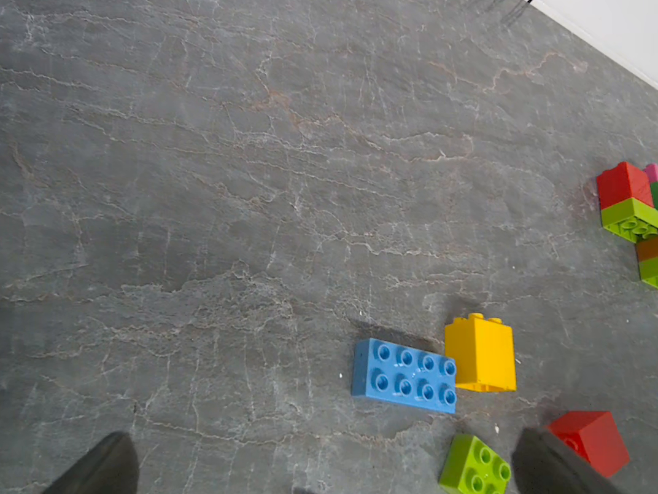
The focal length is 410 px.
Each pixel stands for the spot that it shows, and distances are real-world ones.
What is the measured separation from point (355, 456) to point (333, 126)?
0.21 meters

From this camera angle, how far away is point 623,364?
0.37 m

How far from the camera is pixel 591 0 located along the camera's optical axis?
1.604ft

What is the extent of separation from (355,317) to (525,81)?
0.33 metres

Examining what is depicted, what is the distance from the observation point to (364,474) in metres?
0.25

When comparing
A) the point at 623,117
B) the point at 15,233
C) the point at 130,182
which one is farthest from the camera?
the point at 623,117

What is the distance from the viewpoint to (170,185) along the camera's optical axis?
0.813 ft

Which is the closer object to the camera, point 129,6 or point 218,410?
point 218,410

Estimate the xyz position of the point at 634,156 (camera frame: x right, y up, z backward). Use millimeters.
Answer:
(361, 101, -487)

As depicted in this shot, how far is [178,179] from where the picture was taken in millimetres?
251

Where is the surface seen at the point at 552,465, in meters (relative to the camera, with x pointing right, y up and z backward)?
(0.044, -0.040, -0.083)

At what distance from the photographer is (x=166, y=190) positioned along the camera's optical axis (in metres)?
0.25

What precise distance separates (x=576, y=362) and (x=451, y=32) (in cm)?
31.0

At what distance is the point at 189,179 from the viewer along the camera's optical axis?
25.4 cm

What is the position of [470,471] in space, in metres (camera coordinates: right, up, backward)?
(0.086, -0.127, -0.257)

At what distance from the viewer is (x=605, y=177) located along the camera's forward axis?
430 millimetres

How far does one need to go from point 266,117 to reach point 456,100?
0.19 metres

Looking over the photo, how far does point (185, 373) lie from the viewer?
22.2 centimetres

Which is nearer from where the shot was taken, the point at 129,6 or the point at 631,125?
the point at 129,6

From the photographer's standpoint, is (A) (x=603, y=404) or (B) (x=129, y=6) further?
(A) (x=603, y=404)

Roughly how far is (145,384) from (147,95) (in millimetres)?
164

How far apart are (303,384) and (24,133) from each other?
206mm

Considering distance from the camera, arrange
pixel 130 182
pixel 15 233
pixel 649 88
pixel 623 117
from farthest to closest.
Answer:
pixel 649 88 → pixel 623 117 → pixel 130 182 → pixel 15 233
